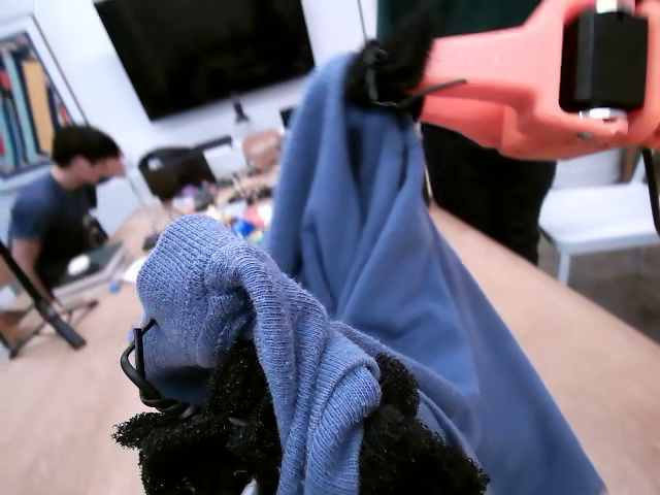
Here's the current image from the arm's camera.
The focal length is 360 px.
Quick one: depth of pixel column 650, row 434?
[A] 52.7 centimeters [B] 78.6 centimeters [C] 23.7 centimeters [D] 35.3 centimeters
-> [D] 35.3 centimeters
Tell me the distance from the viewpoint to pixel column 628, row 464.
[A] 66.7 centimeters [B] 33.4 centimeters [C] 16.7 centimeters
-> [B] 33.4 centimeters
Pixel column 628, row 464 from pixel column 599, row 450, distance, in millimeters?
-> 25 millimeters
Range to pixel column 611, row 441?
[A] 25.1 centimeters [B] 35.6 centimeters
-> [B] 35.6 centimeters
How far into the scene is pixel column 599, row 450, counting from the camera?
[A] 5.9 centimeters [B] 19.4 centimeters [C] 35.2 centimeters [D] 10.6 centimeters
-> [C] 35.2 centimeters
